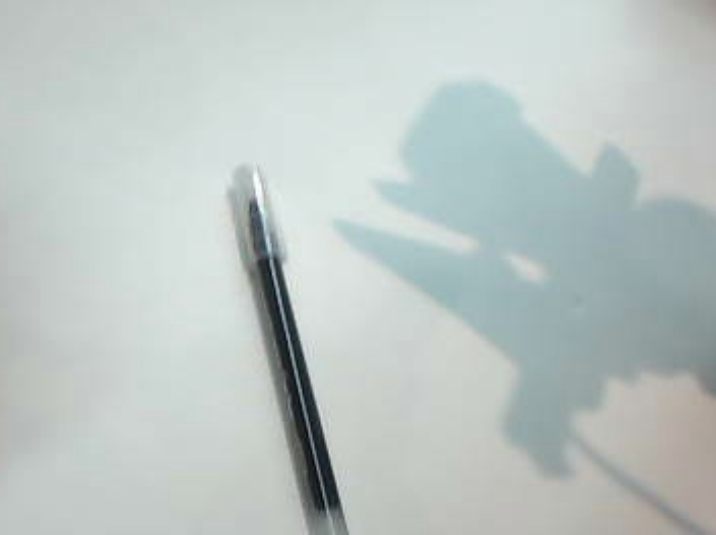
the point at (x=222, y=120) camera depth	310 millimeters
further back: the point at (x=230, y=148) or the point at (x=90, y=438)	the point at (x=230, y=148)
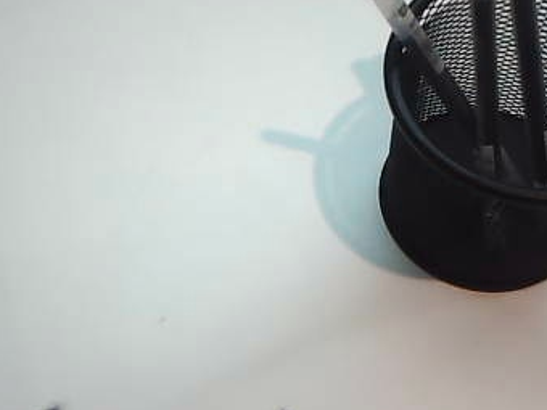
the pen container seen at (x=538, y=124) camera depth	253 millimeters
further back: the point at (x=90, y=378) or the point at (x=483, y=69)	the point at (x=90, y=378)
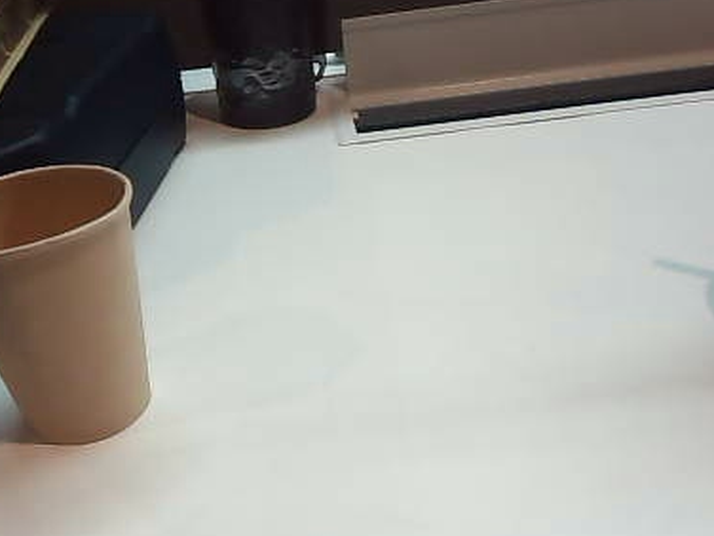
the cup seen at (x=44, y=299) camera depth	297 millimeters
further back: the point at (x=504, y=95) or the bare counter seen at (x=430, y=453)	the point at (x=504, y=95)
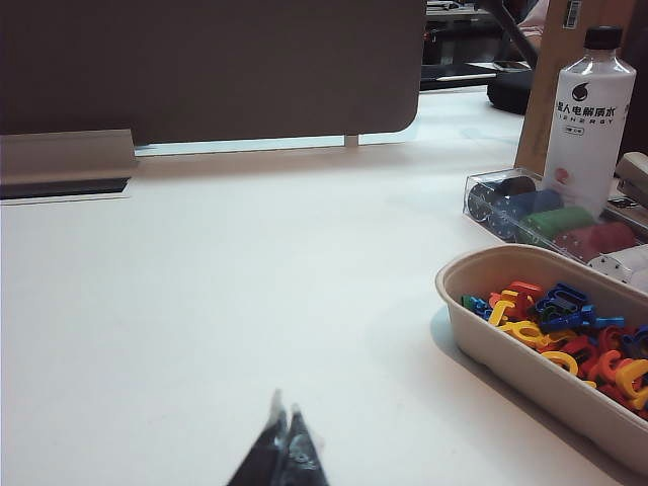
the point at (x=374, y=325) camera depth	353 millimeters
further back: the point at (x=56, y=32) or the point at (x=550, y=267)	the point at (x=56, y=32)
